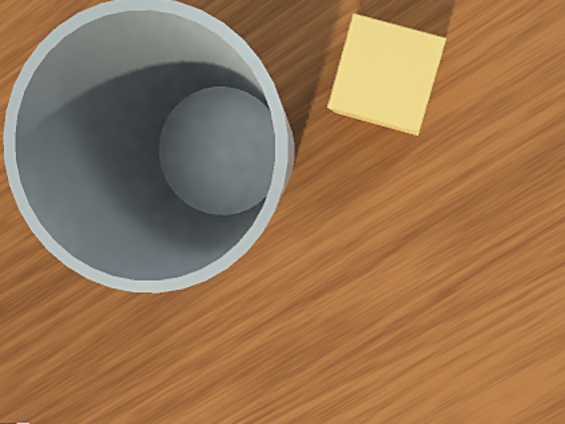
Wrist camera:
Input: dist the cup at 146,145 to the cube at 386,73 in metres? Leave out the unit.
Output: 0.083
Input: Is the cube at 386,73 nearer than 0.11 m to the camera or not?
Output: no
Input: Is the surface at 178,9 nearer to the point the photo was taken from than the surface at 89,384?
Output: yes
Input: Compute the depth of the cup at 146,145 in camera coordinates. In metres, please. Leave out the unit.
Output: 0.255
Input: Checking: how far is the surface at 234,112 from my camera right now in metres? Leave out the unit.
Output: 0.258
